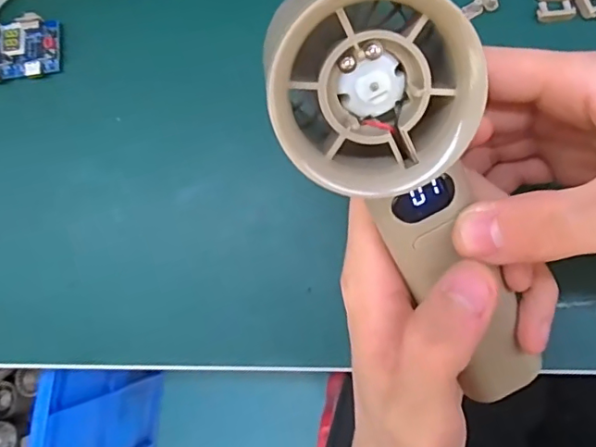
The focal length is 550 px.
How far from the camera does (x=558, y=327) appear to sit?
0.243m

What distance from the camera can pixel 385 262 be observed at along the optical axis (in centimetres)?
18.8

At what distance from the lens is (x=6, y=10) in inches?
12.07

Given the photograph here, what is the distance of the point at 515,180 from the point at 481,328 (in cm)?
8.9

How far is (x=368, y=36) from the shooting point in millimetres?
139

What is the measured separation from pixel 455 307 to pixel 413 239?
0.025 m

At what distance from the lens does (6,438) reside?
923 mm

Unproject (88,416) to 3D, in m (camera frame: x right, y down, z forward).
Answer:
(-0.253, 0.234, 0.760)

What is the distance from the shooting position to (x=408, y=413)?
168mm

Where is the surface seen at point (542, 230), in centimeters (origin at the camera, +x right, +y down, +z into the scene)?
(7.2, 0.2, 15.3)

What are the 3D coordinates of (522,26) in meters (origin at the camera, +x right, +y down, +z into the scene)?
(0.117, -0.102, 0.262)

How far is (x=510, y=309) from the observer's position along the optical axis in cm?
19.5

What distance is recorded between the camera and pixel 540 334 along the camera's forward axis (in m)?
0.191

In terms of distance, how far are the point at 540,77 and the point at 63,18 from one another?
0.253 meters

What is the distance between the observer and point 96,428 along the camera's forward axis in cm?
78.4
